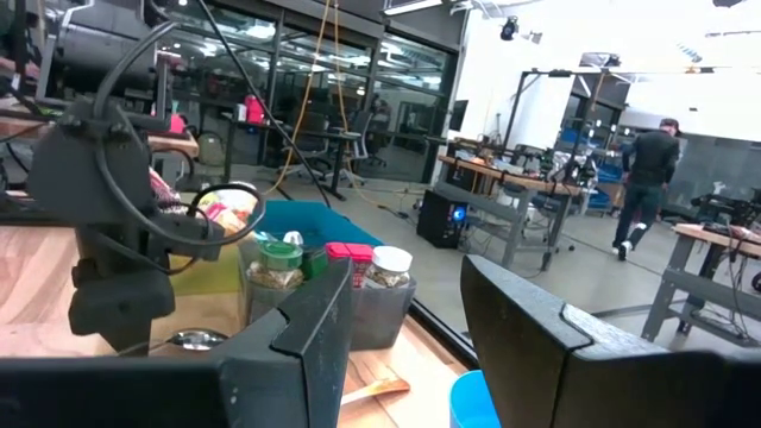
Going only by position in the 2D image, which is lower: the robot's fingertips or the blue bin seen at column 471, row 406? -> the blue bin seen at column 471, row 406
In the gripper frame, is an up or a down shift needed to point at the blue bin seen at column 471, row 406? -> down
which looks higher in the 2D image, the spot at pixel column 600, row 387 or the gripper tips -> the gripper tips
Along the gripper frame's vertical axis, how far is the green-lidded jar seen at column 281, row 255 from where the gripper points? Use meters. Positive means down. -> 0.120
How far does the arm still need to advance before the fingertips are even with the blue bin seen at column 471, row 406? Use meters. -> 0.165
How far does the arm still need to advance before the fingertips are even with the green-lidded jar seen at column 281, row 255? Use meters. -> 0.247
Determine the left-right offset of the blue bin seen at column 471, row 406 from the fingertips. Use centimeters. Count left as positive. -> -7.2
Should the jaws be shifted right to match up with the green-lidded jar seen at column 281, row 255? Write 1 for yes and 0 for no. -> 0
